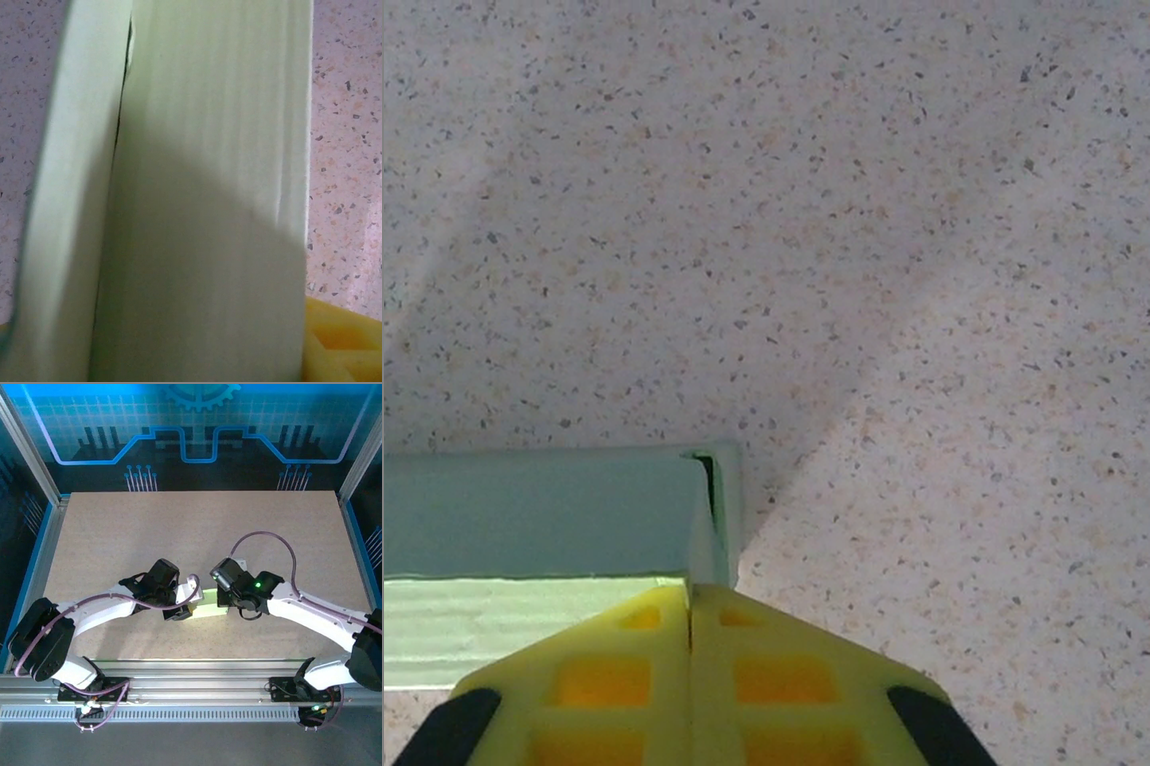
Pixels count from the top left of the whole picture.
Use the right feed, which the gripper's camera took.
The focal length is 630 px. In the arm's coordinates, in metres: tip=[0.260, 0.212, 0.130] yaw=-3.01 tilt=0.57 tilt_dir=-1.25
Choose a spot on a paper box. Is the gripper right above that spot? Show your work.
Paper box: pixel (456, 519)
Spot straight below the gripper: (731, 532)
Offset right in the image ≈ -0.051 m
Offset up in the image ≈ 0.013 m
Image right, in the arm's axes = (cos(yaw), sin(yaw)) = (cos(-3.01), sin(-3.01)) = (-0.991, -0.131)
Image up, in the arm's axes = (-sin(yaw), cos(yaw)) = (0.131, -0.991)
Move = offset right × image right + offset up × image up = -0.051 × (-0.991, -0.131) + 0.013 × (0.131, -0.991) = (0.052, -0.006) m
New position = tip + move = (0.260, 0.212) + (0.052, -0.006) = (0.312, 0.206) m
Distance to move = √(0.052² + (-0.006)²) = 0.052 m
Lined up (within 0.02 m)? 0.052 ≥ 0.02, so no
